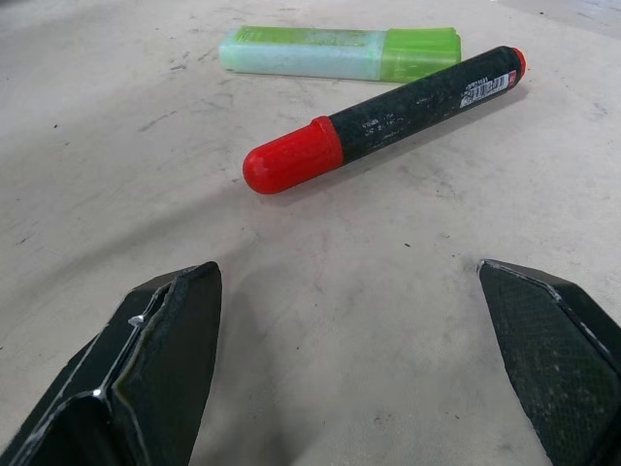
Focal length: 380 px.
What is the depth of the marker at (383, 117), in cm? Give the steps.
Physical size ≈ 1.7 cm
Opposite edges: (375, 97), (394, 142)
Size in the image = √((394 - 375)² + (142 - 97)²) = 49 px
Depth = focal length × physical size / size in the image = 380 × 1.7 / 49 = 13.2 cm
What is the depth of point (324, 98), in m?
0.161
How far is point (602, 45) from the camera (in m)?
0.176
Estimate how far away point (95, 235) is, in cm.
11.9
